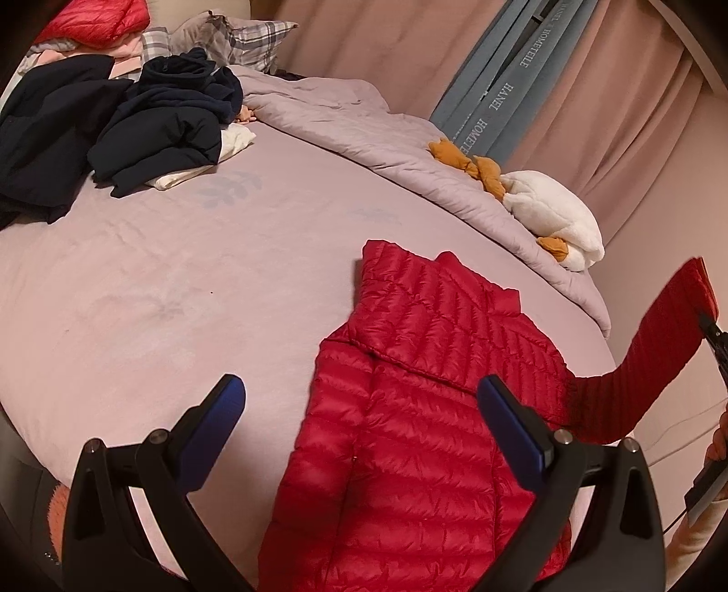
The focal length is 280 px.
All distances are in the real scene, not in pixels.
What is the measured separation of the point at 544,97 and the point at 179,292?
154.7 centimetres

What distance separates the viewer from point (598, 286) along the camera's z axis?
122.5 cm

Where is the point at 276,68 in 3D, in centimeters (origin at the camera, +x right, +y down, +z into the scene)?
(-42.8, -111.6, 97.3)

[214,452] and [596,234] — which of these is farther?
[596,234]

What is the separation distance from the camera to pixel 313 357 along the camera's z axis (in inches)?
11.07

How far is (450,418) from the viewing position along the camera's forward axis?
0.263 meters

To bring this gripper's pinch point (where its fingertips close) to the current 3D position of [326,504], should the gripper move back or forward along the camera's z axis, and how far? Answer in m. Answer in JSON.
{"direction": "forward", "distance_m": 0.041}

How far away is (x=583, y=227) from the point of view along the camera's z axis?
0.698 m

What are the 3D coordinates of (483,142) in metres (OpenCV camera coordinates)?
(0.604, -0.781, 1.172)

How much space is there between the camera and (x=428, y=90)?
3.462 ft

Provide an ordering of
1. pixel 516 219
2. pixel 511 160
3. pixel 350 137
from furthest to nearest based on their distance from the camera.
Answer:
pixel 511 160
pixel 516 219
pixel 350 137

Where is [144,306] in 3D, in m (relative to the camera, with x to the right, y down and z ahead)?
(-0.228, 0.010, 0.225)

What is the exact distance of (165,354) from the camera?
209 mm

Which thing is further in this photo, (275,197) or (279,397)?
(275,197)

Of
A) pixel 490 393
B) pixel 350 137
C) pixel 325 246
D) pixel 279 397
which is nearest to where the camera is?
pixel 490 393

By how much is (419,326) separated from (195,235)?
1.008ft

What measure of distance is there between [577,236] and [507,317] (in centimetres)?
57.1

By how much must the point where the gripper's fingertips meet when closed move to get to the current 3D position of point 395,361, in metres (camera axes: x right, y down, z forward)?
(0.032, 0.031, 0.150)

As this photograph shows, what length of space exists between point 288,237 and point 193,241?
0.450 feet

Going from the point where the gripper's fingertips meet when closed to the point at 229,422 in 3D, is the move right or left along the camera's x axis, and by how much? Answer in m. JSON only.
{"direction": "left", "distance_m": 0.051}

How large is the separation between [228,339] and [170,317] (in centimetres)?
6.8

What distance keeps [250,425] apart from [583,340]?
0.844 m

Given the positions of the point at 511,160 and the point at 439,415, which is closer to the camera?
the point at 439,415

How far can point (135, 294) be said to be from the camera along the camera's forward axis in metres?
0.226

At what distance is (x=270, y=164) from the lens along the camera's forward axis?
0.508m

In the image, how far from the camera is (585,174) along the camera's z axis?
1.042m

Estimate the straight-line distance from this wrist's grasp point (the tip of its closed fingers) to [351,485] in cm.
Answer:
13.1
